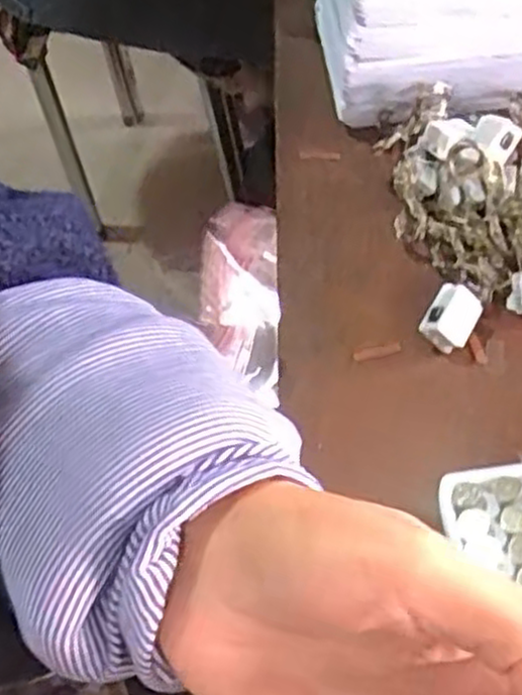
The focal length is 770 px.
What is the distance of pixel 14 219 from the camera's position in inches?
12.92

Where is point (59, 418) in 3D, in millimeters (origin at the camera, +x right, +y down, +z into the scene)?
(-65, 23, 254)

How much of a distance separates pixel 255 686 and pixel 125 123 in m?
1.50

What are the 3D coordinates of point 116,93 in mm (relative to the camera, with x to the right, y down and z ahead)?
(-280, -502, 1544)

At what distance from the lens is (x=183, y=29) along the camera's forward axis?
34.08 inches

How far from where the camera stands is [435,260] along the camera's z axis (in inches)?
14.79

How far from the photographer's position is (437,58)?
388 millimetres

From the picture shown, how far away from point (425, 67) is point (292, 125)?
8.0cm

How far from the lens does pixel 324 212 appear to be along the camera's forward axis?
1.305 ft

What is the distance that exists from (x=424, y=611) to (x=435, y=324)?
179mm

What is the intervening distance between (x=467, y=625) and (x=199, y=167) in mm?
1409

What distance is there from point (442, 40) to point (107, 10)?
0.58 meters

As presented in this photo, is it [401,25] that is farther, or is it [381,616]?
[401,25]

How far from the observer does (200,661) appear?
8.59 inches

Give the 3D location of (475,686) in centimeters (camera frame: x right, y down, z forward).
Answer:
(5.9, 9.2, 20.4)

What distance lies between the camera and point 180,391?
0.26 meters

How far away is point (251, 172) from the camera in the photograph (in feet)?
3.96

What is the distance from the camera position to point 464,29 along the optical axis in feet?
1.24

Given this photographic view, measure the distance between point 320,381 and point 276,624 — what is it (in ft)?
0.52
